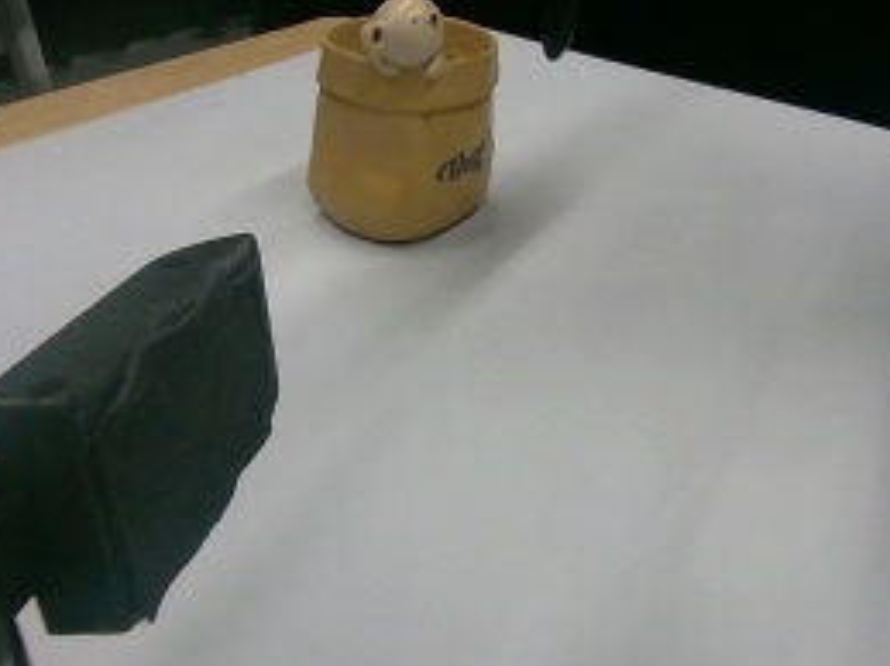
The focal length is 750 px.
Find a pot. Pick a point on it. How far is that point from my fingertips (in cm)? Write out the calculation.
Where the fingertips would meet: at (609, 312), depth ≈ 11.2 cm
Pot: at (400, 145), depth ≈ 30.1 cm
Ahead = object depth − fingertip depth = 30.1 − 11.2 = 18.9 cm
Right of the fingertips ≈ -6.8 cm
Down from the fingertips ≈ -6.4 cm
Distance = √(ahead² + right² + down²) = √(18.9² + (-6.8)² + (-6.4)²) = 21.1 cm
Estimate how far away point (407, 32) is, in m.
0.269
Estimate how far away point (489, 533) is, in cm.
20.9
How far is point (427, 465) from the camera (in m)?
0.227
